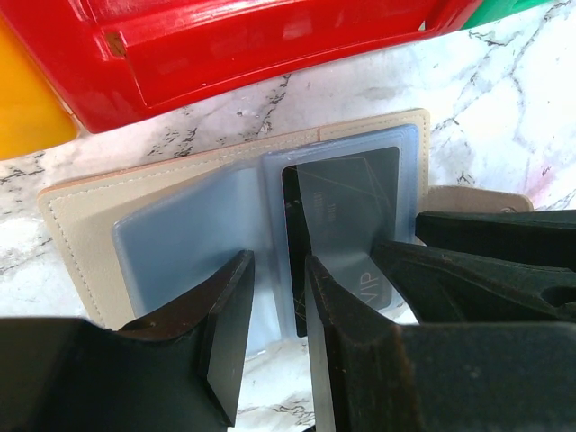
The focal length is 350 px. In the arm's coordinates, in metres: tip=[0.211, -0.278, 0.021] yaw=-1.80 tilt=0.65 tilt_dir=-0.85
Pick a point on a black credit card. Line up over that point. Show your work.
Black credit card: at (338, 198)
Going straight down, the gripper lands at: (272, 261)
Gap right in the image ≈ 0.029 m
Gap up in the image ≈ 0.025 m
Image right, in the arm's axes = (cos(yaw), sin(yaw)) = (cos(-1.80), sin(-1.80)) = (-0.227, -0.974)
Image up, in the arm's axes = (-sin(yaw), cos(yaw)) = (0.974, -0.227)
Move = gap right × image right + gap up × image up = 0.029 × (-0.227, -0.974) + 0.025 × (0.974, -0.227) = (0.018, -0.034) m
Target = tip + move = (0.211, -0.278) + (0.018, -0.034) = (0.229, -0.312) m
Distance to move = √(0.018² + (-0.034)²) = 0.038 m
Already lined up (within 0.02 m)? 0.038 ≥ 0.02, so no
